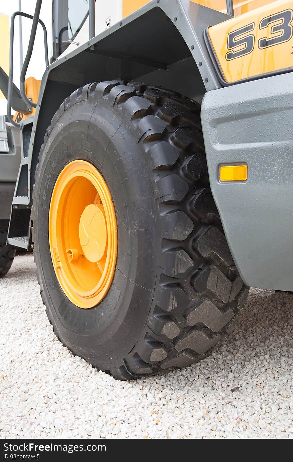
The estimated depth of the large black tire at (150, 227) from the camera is 116.0 inches.
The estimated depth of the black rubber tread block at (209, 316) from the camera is 117.8 inches.
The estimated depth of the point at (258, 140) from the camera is 100.1 inches.
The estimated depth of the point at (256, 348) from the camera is 141.5 inches.
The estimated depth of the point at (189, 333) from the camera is 117.9 inches.
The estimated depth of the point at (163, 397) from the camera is 120.5 inches.
